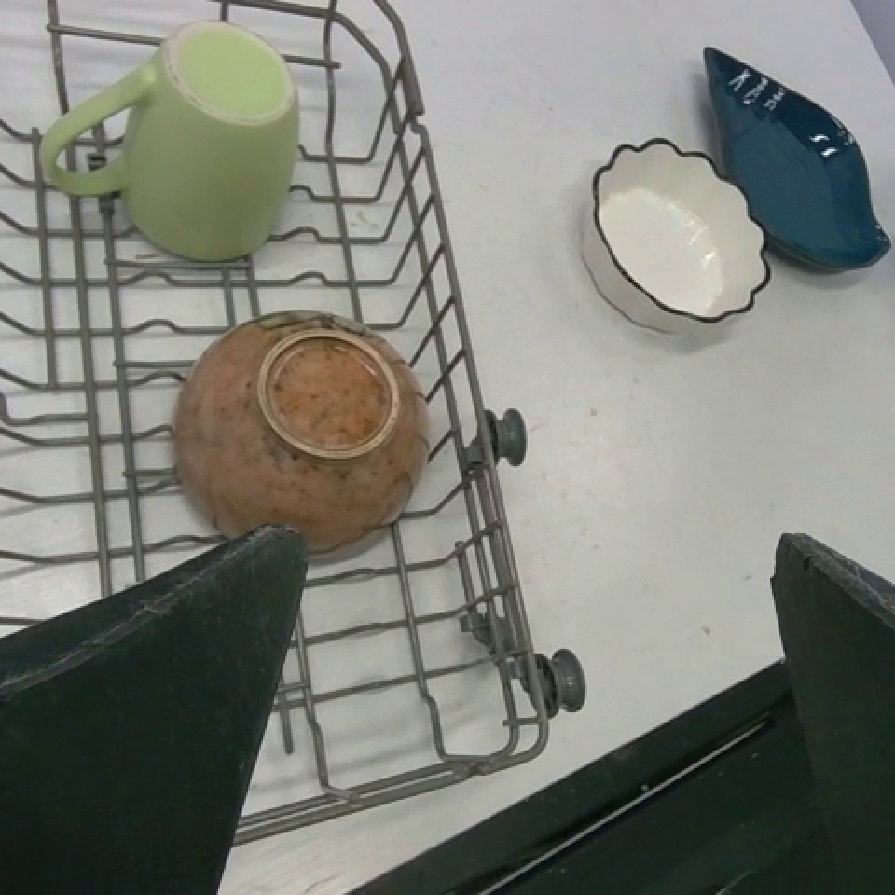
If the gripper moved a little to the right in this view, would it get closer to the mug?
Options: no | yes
no
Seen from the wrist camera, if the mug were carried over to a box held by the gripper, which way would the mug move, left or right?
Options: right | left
right
